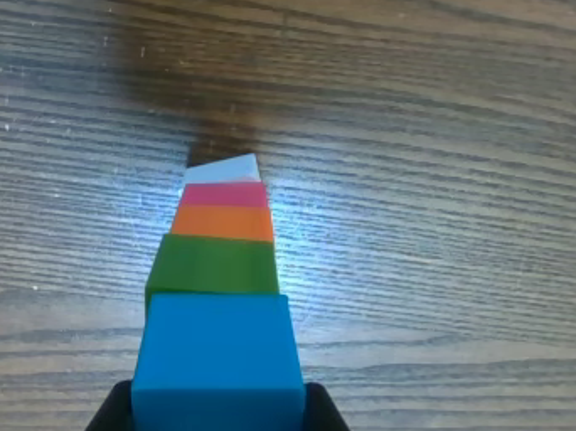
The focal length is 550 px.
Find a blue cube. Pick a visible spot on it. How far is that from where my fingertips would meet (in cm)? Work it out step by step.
Where the fingertips would meet: pixel (217, 416), depth ~ 9.9 cm
Blue cube: pixel (216, 383), depth ~ 8.4 cm
Ahead = object depth - fingertip depth = 8.4 - 9.9 = -1.5 cm
Right of the fingertips ~ 0.0 cm
Down from the fingertips ~ -1.0 cm
Straight-line distance = sqrt(ahead**2 + right**2 + down**2) = sqrt((-1.5)**2 + 0.0**2 + (-1.0)**2) = 1.8 cm
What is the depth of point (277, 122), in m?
0.193
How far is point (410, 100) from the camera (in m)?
0.188
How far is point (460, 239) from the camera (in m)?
0.207
